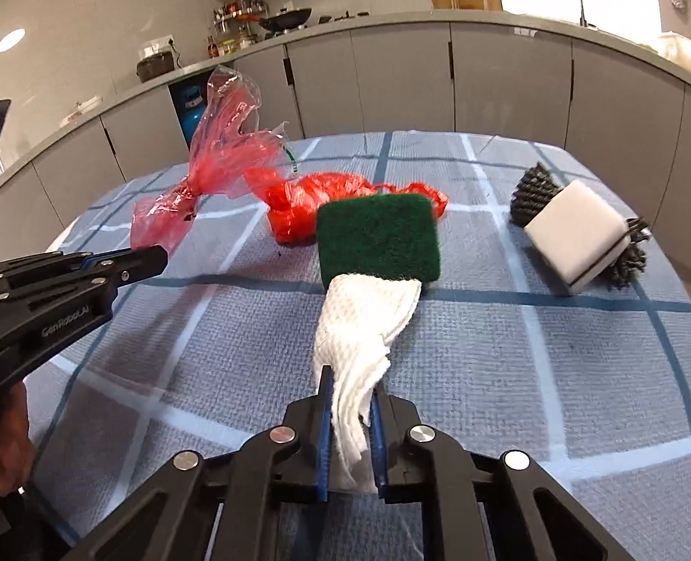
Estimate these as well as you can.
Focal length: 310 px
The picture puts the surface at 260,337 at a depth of 17.3 centimeters.
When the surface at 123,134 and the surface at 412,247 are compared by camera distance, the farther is the surface at 123,134.
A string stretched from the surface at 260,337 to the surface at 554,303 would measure 17.9 centimeters.
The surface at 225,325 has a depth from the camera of 18.3 centimeters.
